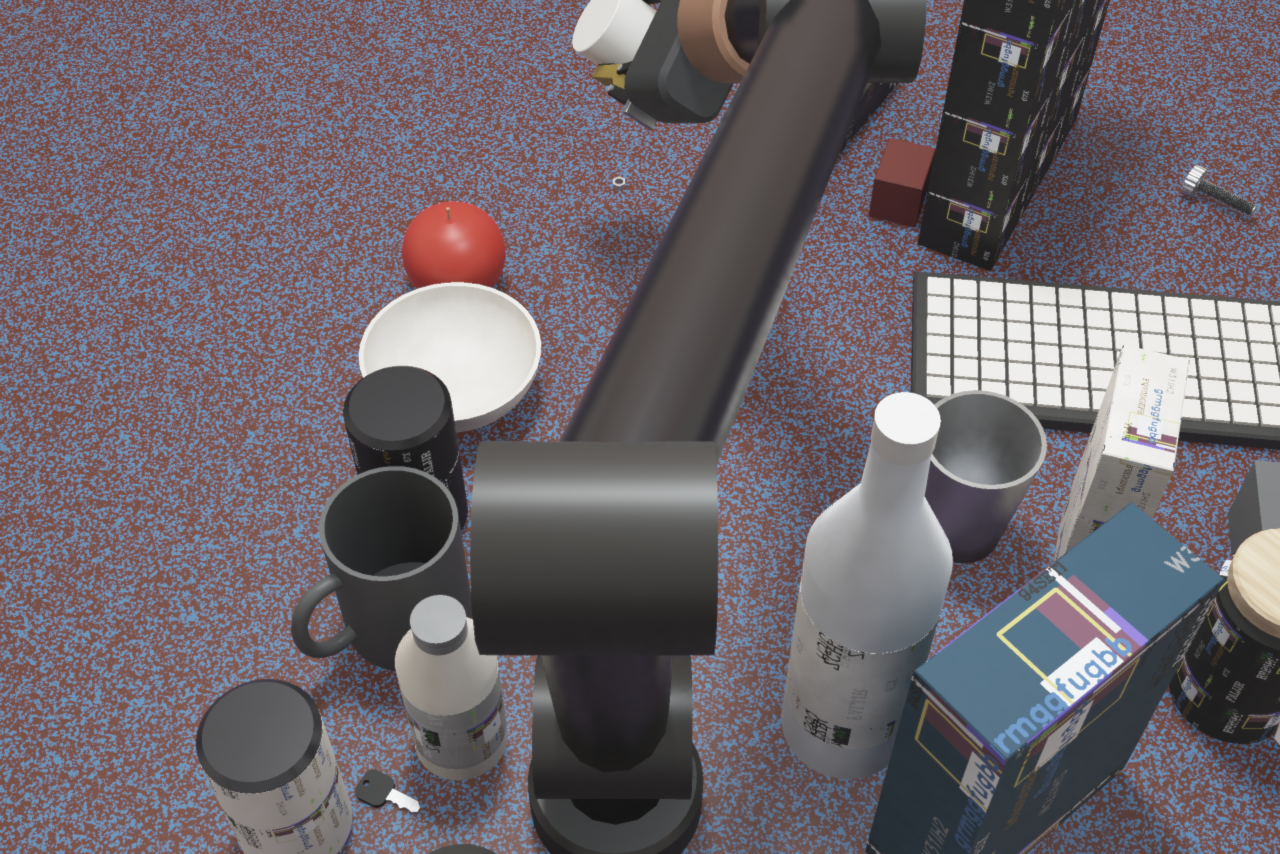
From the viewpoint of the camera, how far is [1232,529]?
41.66 inches

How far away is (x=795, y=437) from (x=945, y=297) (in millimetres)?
165

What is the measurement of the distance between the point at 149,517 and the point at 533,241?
35.4 cm

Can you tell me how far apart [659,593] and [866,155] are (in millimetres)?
811

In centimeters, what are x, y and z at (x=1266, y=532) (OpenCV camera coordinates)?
(35.1, 5.9, 90.2)

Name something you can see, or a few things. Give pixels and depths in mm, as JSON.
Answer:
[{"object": "block", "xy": [901, 182], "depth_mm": 1208}, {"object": "cylinder", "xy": [612, 30], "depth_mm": 1063}]

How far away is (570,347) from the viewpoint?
3.819 ft

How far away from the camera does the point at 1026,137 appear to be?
43.79 inches

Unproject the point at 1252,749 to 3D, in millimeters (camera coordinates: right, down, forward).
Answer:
(369, 194, 969)

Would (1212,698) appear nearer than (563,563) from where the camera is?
No

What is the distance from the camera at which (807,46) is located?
0.787m

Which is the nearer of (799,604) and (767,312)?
(767,312)

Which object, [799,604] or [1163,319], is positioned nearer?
[799,604]

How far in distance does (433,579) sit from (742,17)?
1.203 ft

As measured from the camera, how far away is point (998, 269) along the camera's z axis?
121.0cm

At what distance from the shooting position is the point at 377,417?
970 millimetres

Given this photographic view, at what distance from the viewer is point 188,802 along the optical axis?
949 mm

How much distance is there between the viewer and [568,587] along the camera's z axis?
0.542m
